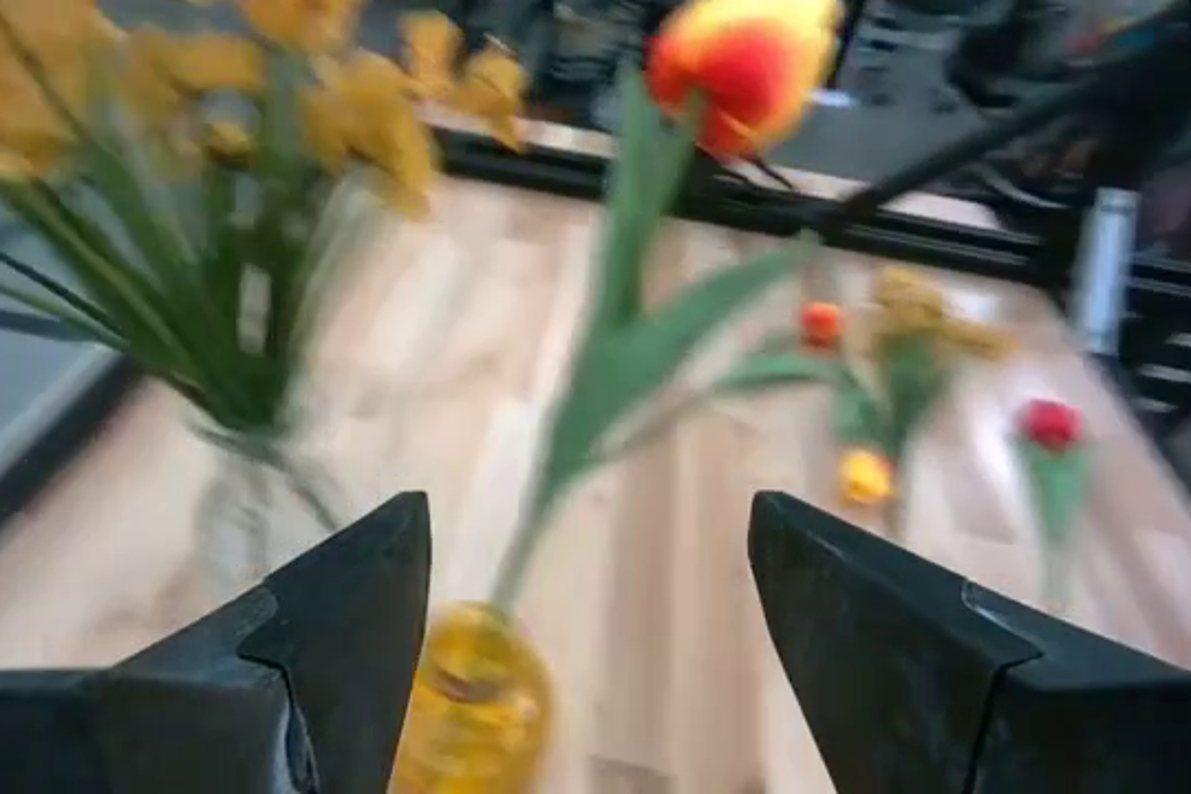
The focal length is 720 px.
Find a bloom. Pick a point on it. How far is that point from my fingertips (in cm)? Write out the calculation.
Where the fingertips would meet: pixel (592, 529), depth ≈ 11.0 cm
Bloom: pixel (742, 51), depth ≈ 14.8 cm
Forward = object depth − fingertip depth = 14.8 − 11.0 = 3.8 cm
Right of the fingertips ≈ 3.5 cm
Down from the fingertips ≈ -9.3 cm
Distance = √(forward² + right² + down²) = √(3.8² + 3.5² + (-9.3)²) = 10.6 cm
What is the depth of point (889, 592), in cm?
7.2
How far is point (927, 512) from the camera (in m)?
0.471
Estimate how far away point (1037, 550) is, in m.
0.458
